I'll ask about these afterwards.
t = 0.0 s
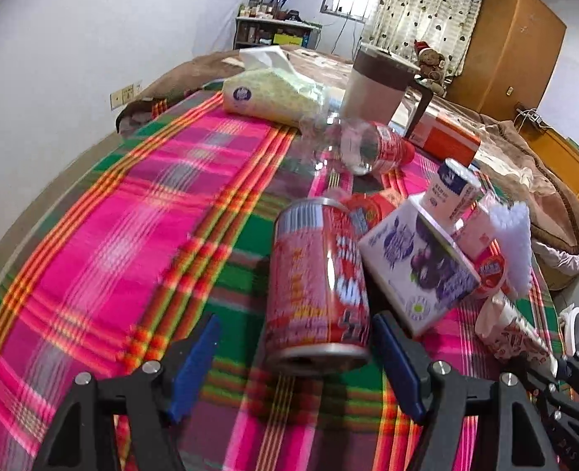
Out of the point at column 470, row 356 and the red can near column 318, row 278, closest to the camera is the red can near column 318, row 278.
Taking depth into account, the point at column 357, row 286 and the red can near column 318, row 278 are 20 millimetres apart.
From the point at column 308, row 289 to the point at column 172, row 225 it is 117 millimetres.
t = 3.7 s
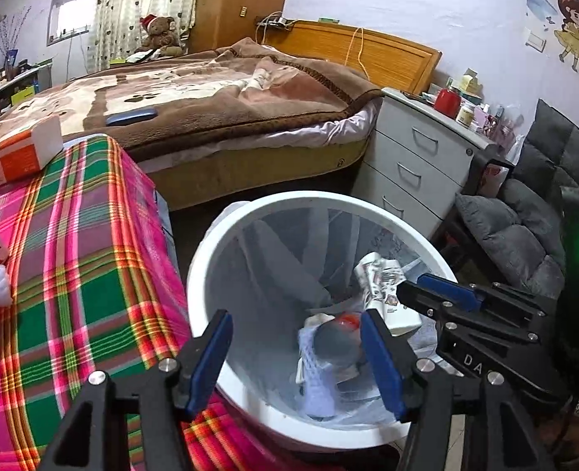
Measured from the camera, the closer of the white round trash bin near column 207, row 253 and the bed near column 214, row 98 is the white round trash bin.
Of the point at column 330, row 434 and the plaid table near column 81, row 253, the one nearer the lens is the point at column 330, row 434.
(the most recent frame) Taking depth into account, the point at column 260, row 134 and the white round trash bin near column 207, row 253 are 515 millimetres apart.
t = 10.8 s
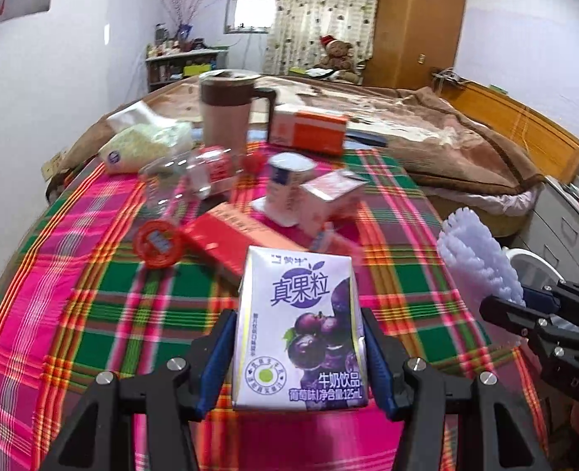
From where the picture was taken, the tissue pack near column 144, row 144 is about 309 millimetres away.
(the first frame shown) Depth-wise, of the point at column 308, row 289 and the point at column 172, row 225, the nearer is the point at column 308, row 289.
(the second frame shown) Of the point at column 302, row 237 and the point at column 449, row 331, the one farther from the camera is the point at column 302, row 237.
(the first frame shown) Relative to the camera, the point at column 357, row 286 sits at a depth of 112 millimetres.
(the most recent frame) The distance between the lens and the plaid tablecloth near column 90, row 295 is 176 millimetres.
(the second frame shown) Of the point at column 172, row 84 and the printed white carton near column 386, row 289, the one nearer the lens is the printed white carton near column 386, row 289.
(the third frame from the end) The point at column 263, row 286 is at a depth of 155 millimetres.
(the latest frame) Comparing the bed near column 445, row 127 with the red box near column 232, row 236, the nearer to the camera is the red box.
